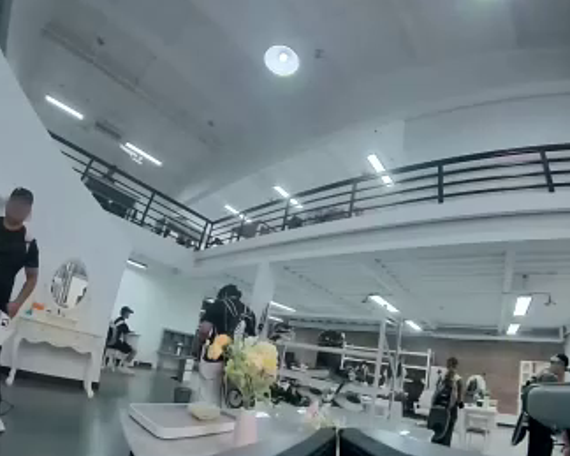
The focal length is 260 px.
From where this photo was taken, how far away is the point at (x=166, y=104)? 5.294 meters from the camera.
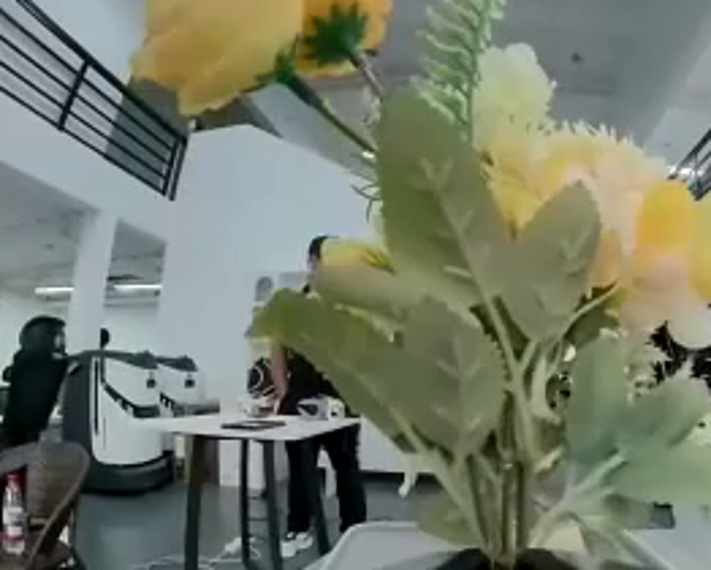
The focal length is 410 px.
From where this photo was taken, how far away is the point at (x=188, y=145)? 4.714 meters from the camera.
